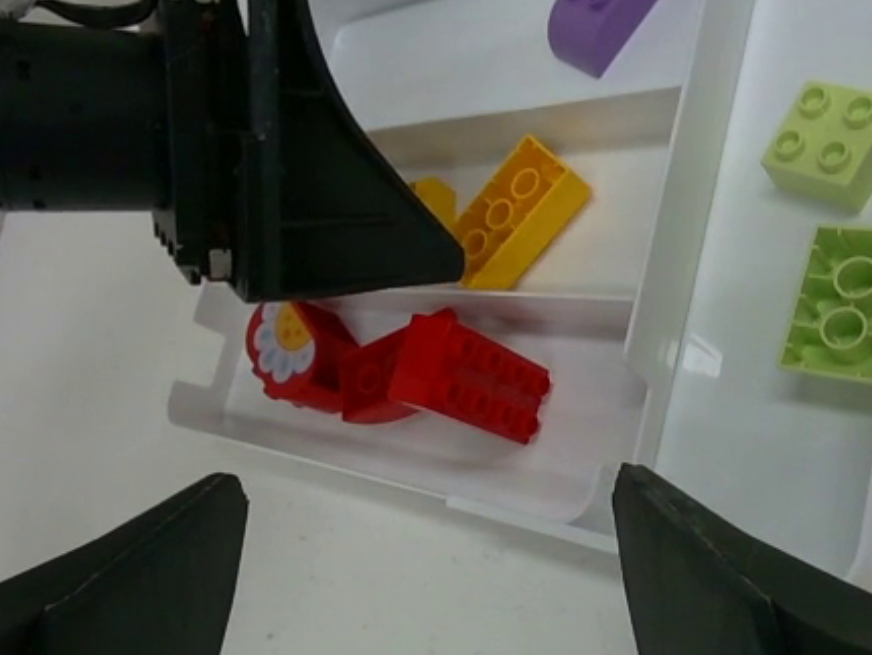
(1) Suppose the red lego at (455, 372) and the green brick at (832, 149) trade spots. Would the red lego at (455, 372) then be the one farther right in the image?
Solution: yes
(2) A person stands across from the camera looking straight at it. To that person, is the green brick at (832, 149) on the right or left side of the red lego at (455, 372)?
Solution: left
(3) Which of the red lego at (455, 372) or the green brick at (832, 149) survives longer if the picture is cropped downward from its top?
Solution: the red lego
